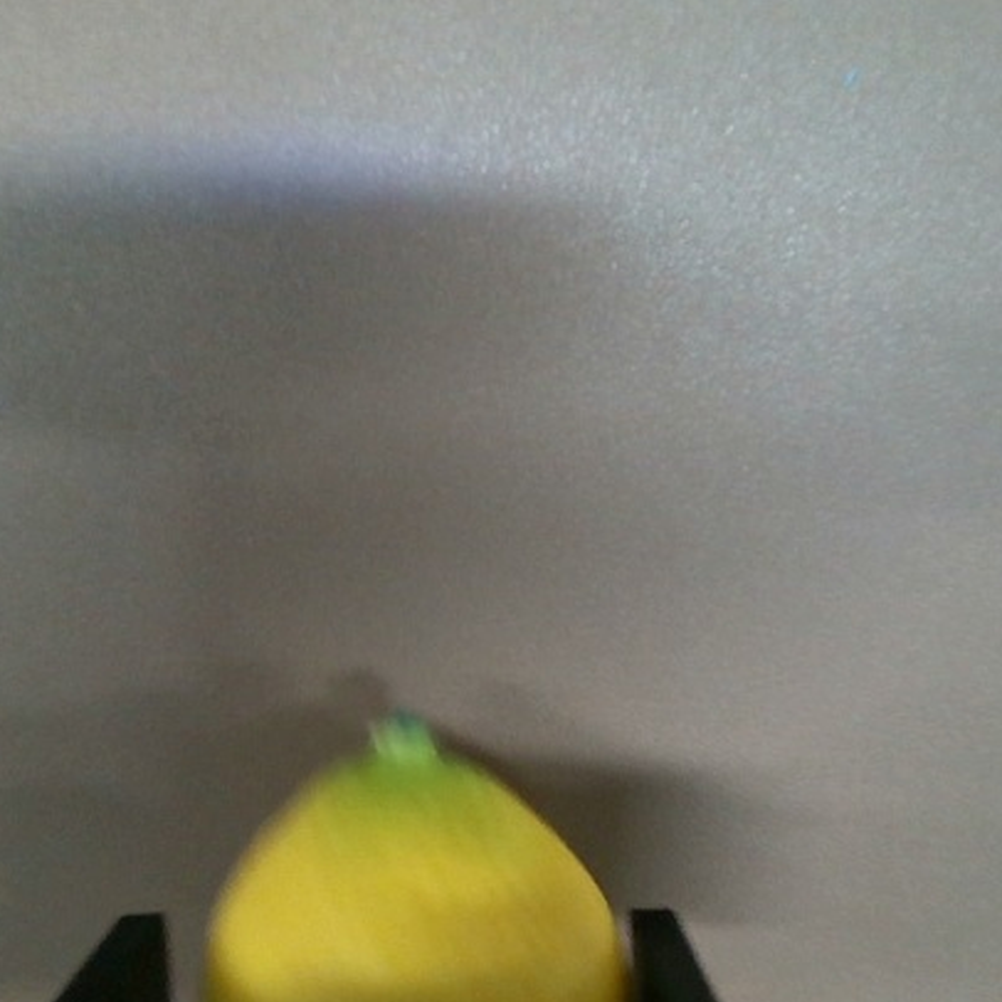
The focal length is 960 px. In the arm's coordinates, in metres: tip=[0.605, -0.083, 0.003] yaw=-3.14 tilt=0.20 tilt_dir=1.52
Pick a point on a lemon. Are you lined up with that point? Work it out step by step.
Lemon: pixel (408, 971)
Going straight down, the gripper lands at: (399, 938)
Offset right in the image ≈ 0.004 m
Offset up in the image ≈ 0.025 m (measured in the arm's xy plane; from this camera angle, the point appears below the landing spot)
Image right, in the arm's axes = (cos(yaw), sin(yaw)) = (cos(-3.14), sin(-3.14)) = (-1.000, -0.002)
Image up, in the arm's axes = (-sin(yaw), cos(yaw)) = (0.002, -1.000)
Move = offset right × image right + offset up × image up = 0.004 × (-1.000, -0.002) + 0.025 × (0.002, -1.000) = (-0.004, -0.025) m
New position = tip + move = (0.605, -0.083) + (-0.004, -0.025) = (0.601, -0.108) m
Length of the move = √((-0.004)² + (-0.025)²) = 0.025 m
Lined up (within 0.02 m)? 0.025 ≥ 0.02, so no
